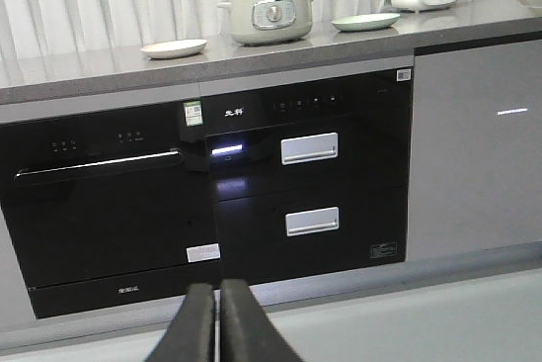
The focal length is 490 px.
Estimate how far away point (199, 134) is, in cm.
135.0
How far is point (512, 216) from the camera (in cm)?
156.6
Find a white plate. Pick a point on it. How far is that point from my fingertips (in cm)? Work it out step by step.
Where the fingertips would meet: at (216, 317), depth ≈ 12.0 cm
White plate: at (179, 49), depth ≈ 135.6 cm
Forward = object depth - fingertip depth = 135.6 - 12.0 = 123.6 cm
Right of the fingertips ≈ -9.8 cm
Down from the fingertips ≈ -42.2 cm
Distance = √(forward² + right² + down²) = √(123.6² + (-9.8)² + (-42.2)²) = 131.0 cm
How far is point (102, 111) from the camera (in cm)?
129.6
